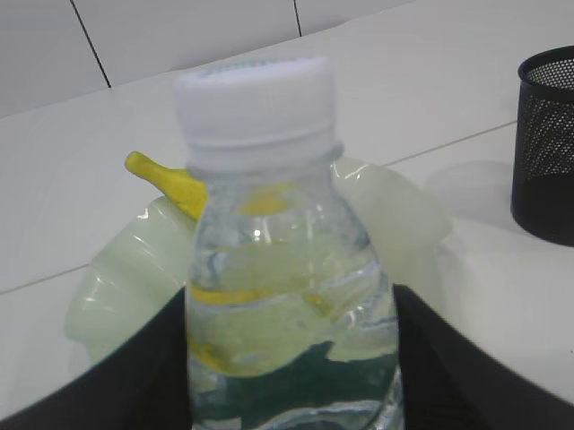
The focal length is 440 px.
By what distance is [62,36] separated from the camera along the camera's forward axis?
789 mm

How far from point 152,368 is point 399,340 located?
0.183ft

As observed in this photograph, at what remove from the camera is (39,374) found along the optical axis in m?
0.291

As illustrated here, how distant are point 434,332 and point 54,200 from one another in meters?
0.504

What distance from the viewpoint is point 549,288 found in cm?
25.9

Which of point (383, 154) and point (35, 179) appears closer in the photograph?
point (383, 154)

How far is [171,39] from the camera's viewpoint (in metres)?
0.840

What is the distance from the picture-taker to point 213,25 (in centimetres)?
84.7

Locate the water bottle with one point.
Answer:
(287, 270)

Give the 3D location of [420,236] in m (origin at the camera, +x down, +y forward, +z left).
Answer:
(0.021, 0.252, -0.075)

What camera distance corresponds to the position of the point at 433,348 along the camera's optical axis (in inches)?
3.36

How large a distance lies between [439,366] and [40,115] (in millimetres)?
889

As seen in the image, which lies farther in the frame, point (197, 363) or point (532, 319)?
point (532, 319)

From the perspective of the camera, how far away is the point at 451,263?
11.45 inches

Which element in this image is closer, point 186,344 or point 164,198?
point 186,344

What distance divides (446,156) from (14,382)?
37.4 cm

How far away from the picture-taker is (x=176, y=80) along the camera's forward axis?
80.2 cm

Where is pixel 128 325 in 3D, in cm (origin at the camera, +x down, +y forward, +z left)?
(7.5, 26.4, 9.5)
